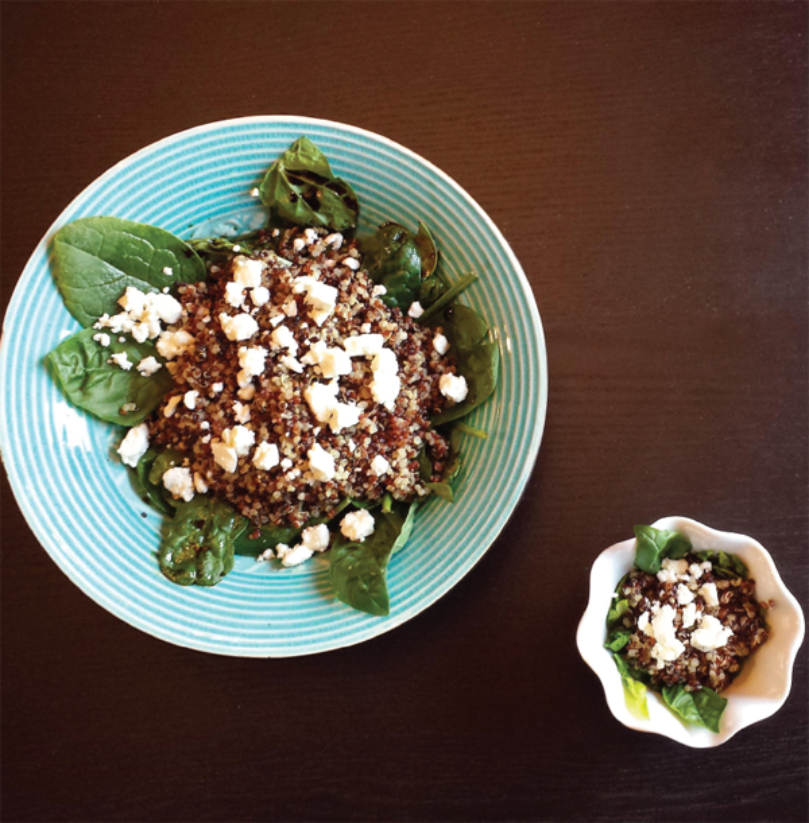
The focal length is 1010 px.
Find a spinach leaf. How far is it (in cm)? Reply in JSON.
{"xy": [116, 263], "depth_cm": 46.7}
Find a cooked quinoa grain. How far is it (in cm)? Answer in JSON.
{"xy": [298, 372], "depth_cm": 45.5}
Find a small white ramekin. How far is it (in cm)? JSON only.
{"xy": [757, 668], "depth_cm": 46.5}
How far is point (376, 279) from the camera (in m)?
0.48
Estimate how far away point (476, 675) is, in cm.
50.5
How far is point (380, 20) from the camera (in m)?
0.53
